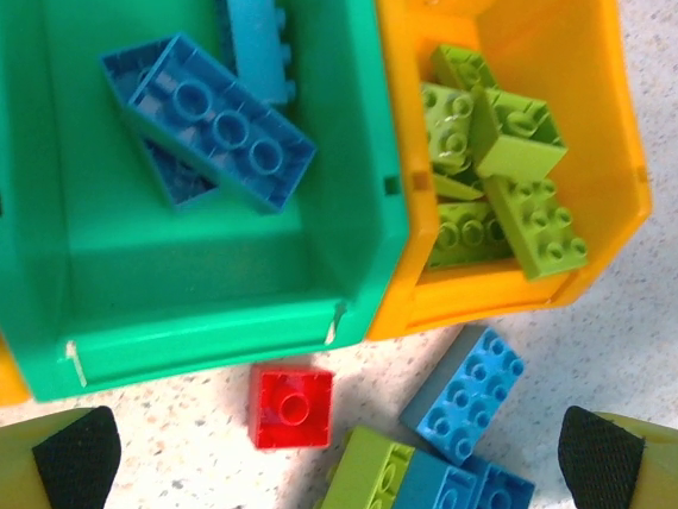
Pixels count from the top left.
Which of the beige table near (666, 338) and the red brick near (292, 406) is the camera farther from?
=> beige table
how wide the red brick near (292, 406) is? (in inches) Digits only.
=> 1.4
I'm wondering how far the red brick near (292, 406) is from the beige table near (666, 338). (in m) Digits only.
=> 0.263
